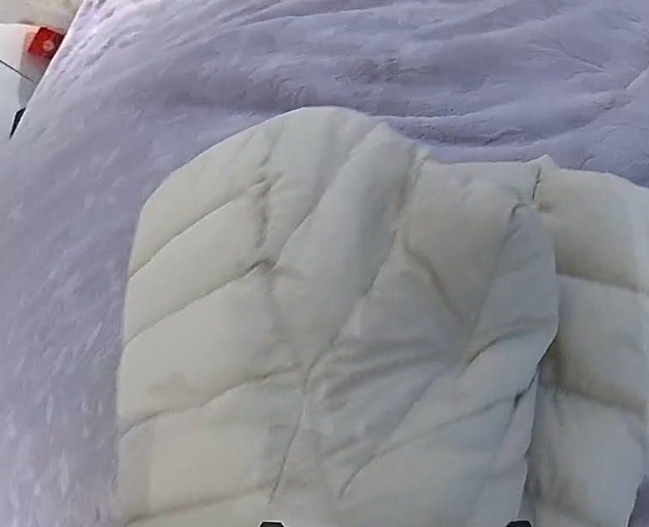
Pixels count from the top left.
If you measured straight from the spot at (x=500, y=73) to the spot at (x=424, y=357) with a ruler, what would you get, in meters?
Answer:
0.201
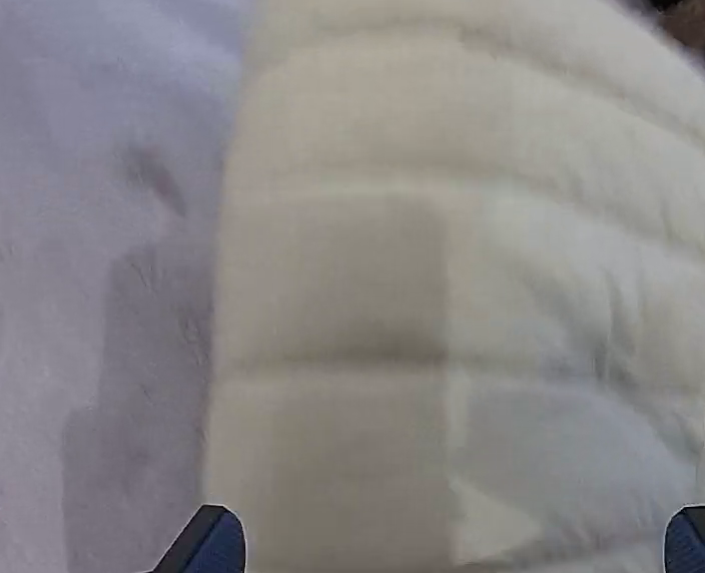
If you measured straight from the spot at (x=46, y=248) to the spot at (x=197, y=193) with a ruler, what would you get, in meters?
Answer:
0.063
